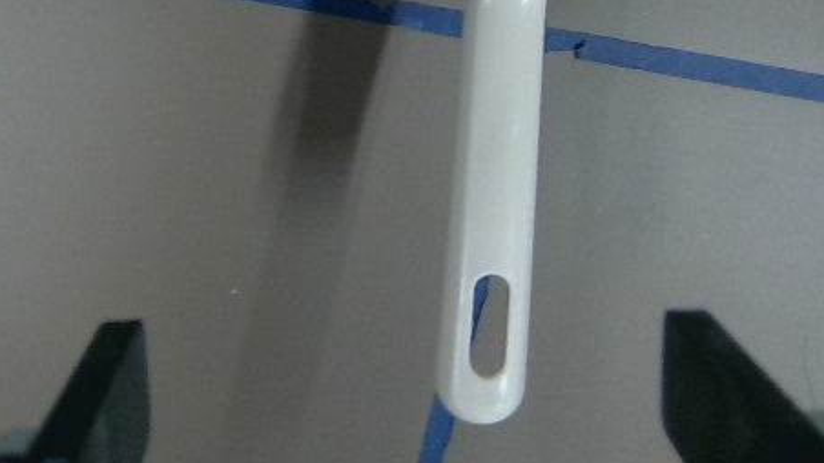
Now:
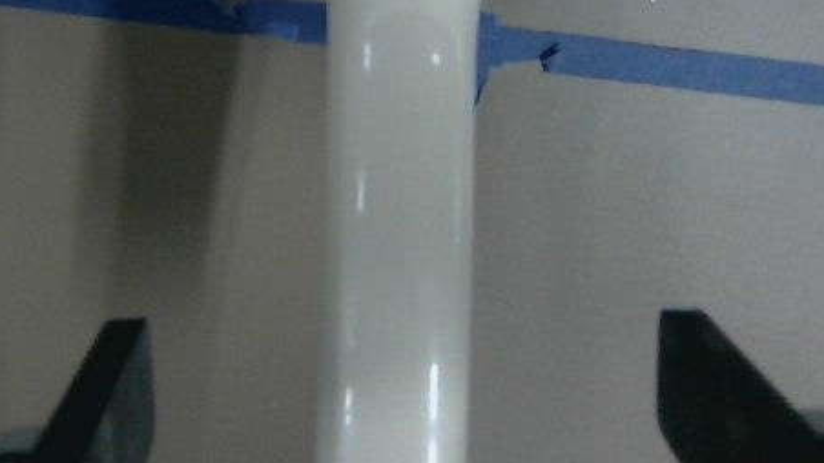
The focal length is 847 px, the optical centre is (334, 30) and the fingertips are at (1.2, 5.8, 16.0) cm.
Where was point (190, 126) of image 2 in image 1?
[349, 85]
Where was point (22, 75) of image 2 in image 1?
[249, 45]
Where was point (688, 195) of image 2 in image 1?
[670, 150]
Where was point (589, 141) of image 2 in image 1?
[604, 108]
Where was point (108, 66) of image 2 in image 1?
[303, 42]
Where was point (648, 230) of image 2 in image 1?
[642, 173]
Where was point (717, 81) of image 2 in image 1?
[687, 70]
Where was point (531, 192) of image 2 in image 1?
[565, 141]
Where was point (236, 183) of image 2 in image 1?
[373, 127]
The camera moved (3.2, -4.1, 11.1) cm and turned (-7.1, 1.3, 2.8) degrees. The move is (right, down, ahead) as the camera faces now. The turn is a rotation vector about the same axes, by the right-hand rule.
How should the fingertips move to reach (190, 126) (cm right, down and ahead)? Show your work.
Match in image 1: (349, 85)
Lens distortion: small
With the camera's turn undone = (349, 85) rotated by (7.1, -1.3, -2.8) degrees = (330, -20)
Parallax in y = -20 − 126 = -146 px
Pixels from centre = -20 − 30 = -50 px
Depth = (focal length × move down − pixels from centre × move ahead) / parallax = (847 × (-4.1) − (-50) × 11.1) / (-146) = (-3472.7 − (-555)) / (-146) = -2917.7 / (-146) = 20.0 cm
Right of the camera = (x − centre x) × depth / focal length = (190 − 334) × 20.0 / 847 = -3.4 cm
Down from the camera = (y − centre y) × depth / focal length = (126 − 30) × 20.0 / 847 = 2.3 cm
Offset = (right, down, depth) − fingertips = (-3.4, 2.3, 20.0) − (1.2, 5.8, 16.0) = (-4.6, -3.5, 4.0) cm
Between the fingers? no
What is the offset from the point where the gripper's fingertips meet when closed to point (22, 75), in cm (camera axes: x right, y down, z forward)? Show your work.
Match in image 1: (249, 45)
Lens distortion: small
With the camera's turn undone = (249, 45) rotated by (7.1, -1.3, -2.8) degrees = (227, -56)
Parallax in x = 227 − 22 = 205 px
Pixels from centre = 227 − 334 = -107 px
Depth = (focal length × move right − pixels from centre × move ahead) / parallax = (847 × 3.2 − (-107) × 11.1) / 205 = (2710.4 − (-1187.7)) / 205 = 3898.1 / 205 = 19.0 cm
Right of the camera = (x − centre x) × depth / focal length = (22 − 334) × 19.0 / 847 = -7.0 cm
Down from the camera = (y − centre y) × depth / focal length = (75 − 30) × 19.0 / 847 = 1.0 cm
Offset = (right, down, depth) − fingertips = (-7.0, 1.0, 19.0) − (1.2, 5.8, 16.0) = (-8.2, -4.8, 3.0) cm
Between the fingers? no
